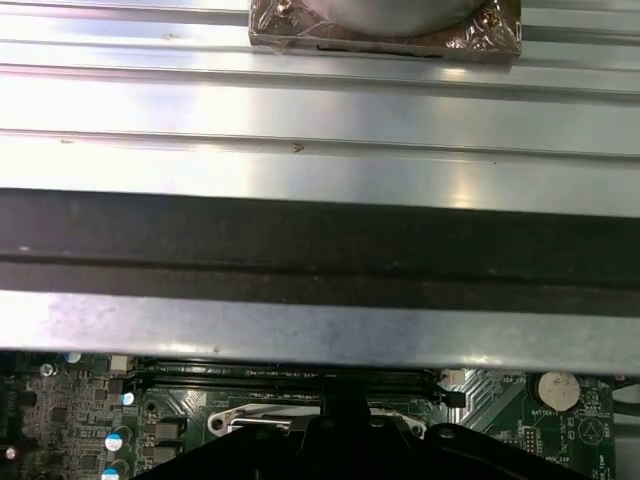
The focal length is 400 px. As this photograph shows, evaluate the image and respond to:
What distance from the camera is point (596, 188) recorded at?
9.25 inches

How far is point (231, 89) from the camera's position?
0.234m

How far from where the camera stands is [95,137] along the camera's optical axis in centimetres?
23.0

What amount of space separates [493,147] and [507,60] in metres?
0.053

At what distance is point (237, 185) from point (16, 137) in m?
0.131

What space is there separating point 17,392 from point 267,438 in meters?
0.155

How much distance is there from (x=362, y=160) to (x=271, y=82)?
71 mm

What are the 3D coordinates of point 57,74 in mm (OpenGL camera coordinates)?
(-153, 100, -231)

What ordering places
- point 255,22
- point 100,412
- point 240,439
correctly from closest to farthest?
point 240,439 → point 100,412 → point 255,22

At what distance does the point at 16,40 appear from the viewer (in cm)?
23.0

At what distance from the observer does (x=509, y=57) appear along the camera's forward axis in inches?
9.13

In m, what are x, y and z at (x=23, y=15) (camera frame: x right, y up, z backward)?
(-0.173, 0.135, -0.231)

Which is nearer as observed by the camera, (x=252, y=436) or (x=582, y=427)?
(x=252, y=436)

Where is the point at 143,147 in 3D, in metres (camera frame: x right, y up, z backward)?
(-0.102, 0.057, -0.231)

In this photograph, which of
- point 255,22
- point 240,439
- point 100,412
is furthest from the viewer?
point 255,22

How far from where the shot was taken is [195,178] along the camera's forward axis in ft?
0.754

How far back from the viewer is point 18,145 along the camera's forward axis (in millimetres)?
227

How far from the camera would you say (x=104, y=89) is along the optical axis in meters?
0.231

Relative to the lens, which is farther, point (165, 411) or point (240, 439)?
point (165, 411)

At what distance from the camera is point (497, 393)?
19.0 centimetres

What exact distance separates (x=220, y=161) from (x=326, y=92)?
75 millimetres

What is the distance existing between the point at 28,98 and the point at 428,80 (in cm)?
23.5

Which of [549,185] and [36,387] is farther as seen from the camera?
[549,185]
